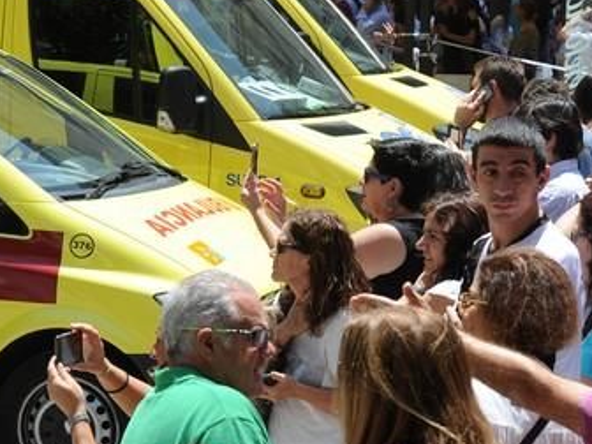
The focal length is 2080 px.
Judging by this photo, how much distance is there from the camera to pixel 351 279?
6055 millimetres

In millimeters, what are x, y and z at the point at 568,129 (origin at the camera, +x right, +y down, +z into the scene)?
(1094, -372, 8351)

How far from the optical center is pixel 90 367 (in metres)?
5.22

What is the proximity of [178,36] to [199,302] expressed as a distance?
5856 millimetres

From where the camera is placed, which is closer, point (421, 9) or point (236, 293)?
point (236, 293)

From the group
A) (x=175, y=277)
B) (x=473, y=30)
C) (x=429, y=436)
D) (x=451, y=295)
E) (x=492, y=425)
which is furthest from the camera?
(x=473, y=30)

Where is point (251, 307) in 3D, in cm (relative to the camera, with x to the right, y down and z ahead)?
(-10, 20, 479)

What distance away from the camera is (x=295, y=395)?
5838 mm

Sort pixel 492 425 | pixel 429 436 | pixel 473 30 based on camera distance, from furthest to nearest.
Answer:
pixel 473 30, pixel 492 425, pixel 429 436

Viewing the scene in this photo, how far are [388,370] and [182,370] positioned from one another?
26.2 inches

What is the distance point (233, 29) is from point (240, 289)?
6.38 meters

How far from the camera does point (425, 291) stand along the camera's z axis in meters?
6.20

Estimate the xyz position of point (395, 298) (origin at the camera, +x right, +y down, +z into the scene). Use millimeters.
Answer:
(338, 261, 7055)

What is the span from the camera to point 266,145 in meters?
10.5

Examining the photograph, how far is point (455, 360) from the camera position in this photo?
4.21 metres

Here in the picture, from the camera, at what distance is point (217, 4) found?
36.5 ft

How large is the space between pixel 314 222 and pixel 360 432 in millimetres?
1818

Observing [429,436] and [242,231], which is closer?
[429,436]

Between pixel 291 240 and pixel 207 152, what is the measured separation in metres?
4.55

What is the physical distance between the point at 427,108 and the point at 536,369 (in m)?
8.83

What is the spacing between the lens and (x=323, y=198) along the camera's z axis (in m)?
10.5

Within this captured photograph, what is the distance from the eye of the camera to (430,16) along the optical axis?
75.8 feet

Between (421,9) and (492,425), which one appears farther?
(421,9)
